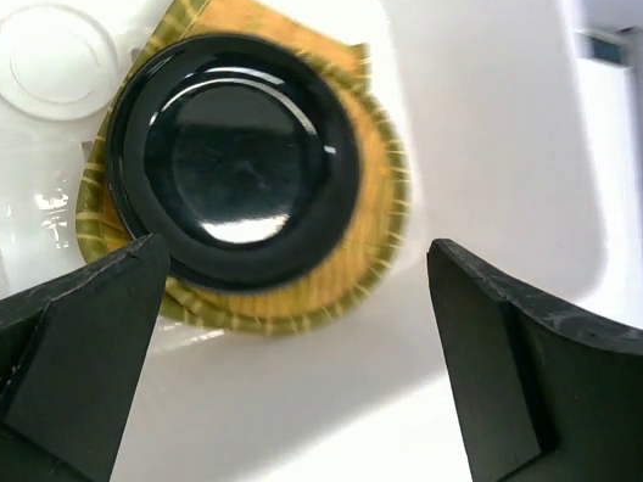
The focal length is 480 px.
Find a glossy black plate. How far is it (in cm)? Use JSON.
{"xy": [233, 156], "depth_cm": 27.6}
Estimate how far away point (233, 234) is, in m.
0.27
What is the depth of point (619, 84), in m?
0.64
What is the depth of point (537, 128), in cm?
31.6
